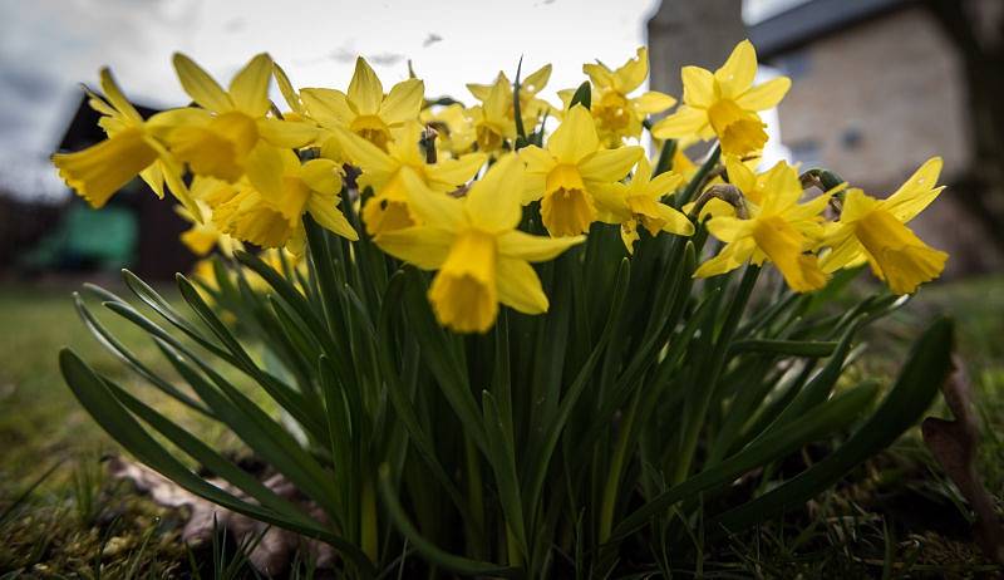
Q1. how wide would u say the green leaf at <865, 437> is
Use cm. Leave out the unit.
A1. 0.9

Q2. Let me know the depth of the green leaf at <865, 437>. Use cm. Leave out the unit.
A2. 23.8

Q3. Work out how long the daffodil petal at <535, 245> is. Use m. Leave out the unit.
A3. 0.025

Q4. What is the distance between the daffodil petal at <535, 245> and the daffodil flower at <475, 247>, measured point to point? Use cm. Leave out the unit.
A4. 1.7

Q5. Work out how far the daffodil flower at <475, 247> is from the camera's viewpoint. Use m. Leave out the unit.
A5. 0.219

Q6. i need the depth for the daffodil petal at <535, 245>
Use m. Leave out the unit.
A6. 0.218

